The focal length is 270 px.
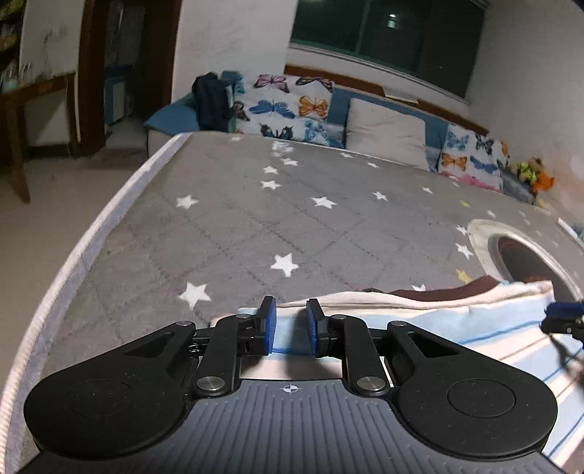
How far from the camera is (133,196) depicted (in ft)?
0.86

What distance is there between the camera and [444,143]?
69.66 inches

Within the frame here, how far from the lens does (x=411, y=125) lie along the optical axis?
1672 millimetres

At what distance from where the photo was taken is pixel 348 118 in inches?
66.22

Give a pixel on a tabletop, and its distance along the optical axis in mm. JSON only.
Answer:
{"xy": [219, 225], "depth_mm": 248}

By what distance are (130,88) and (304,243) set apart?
3.44 metres

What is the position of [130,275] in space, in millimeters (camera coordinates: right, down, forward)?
(-120, 27, 180)

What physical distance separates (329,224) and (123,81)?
3.29m

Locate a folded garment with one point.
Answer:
[438, 329]

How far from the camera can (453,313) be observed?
18.0 cm

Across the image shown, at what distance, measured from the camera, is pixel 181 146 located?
0.40 meters

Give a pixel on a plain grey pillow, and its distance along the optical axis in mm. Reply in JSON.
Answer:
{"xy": [384, 128], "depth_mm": 1643}

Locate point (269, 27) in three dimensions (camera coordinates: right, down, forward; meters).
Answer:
(-0.139, -1.449, 1.445)

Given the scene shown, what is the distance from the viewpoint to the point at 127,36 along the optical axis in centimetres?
230.7

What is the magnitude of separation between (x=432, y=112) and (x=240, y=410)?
246.8 centimetres

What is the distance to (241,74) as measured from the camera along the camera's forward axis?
146.9cm

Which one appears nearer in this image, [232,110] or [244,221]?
[244,221]

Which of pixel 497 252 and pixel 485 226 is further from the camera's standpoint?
pixel 485 226

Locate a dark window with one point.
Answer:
(384,33)

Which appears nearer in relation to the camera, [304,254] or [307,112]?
[304,254]

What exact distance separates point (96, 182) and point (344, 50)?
93.34 inches
